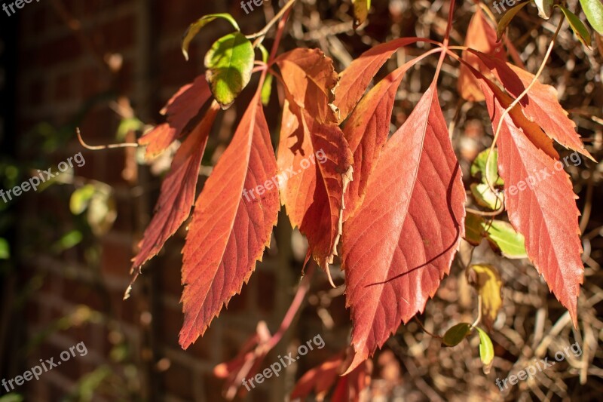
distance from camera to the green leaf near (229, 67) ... 0.345 meters
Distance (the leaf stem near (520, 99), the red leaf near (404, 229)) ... 0.068 meters
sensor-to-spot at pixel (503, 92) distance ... 0.341 meters
